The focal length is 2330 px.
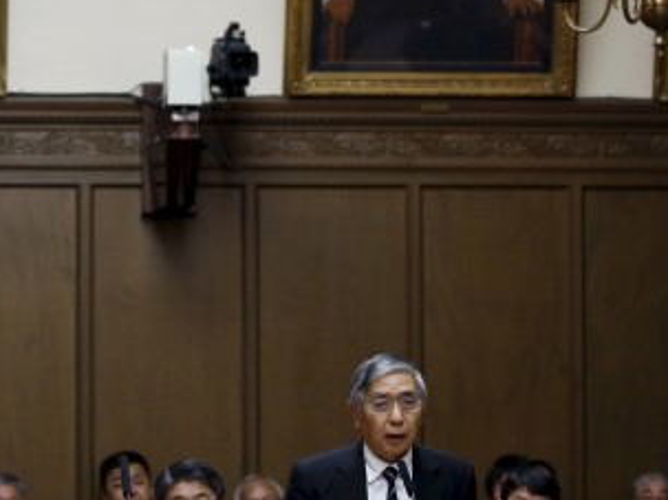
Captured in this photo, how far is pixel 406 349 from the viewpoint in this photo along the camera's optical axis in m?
11.2

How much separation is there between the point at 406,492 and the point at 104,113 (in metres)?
5.02

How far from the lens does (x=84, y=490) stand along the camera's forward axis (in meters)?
10.8

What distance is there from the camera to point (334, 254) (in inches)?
438

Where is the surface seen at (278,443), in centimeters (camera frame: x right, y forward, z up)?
(-26, 1103, -92)

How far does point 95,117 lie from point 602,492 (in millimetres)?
3008

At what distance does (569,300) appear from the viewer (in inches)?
445

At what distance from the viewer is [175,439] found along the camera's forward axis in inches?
430

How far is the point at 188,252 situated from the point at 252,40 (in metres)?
1.05

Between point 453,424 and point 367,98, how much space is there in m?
1.60

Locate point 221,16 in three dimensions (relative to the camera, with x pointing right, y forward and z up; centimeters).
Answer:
(-53, 1102, 111)

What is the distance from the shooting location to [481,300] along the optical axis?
11.2m

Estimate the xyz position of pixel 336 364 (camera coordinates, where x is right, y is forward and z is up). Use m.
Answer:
(0.01, 11.09, -0.54)

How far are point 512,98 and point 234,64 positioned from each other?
1.53m

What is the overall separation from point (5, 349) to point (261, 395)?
123 centimetres

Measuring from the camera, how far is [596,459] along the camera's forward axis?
37.0ft

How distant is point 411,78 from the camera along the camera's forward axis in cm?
1107

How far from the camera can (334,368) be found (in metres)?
11.1
